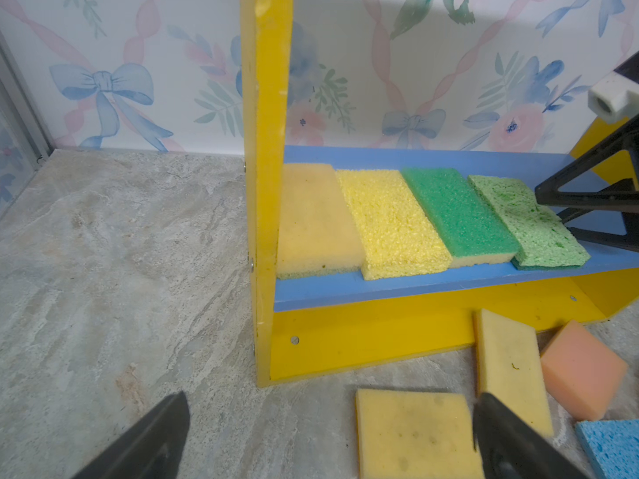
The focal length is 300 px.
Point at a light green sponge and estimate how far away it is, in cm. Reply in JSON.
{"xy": [553, 249], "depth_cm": 27.2}
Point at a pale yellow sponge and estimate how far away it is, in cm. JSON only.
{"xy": [405, 249], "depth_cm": 24.0}
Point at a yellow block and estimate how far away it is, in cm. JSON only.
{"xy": [505, 339], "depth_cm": 35.6}
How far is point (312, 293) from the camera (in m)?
0.216
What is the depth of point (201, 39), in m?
0.470
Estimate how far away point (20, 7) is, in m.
0.407
